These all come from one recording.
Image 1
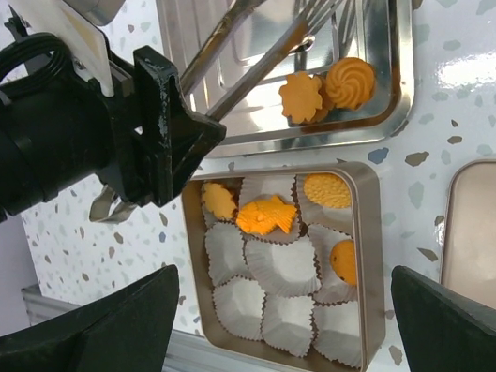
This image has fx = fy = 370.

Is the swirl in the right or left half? right
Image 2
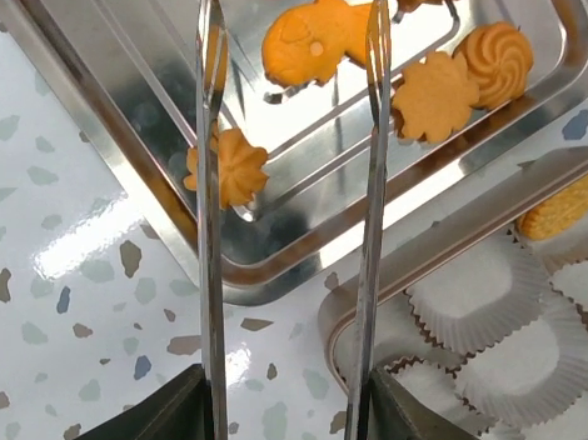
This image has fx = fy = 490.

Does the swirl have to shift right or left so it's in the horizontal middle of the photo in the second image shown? left
